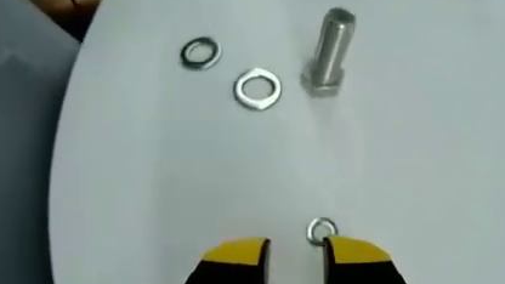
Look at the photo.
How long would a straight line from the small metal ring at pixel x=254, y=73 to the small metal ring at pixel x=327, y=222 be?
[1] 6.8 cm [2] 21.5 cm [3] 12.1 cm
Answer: 3
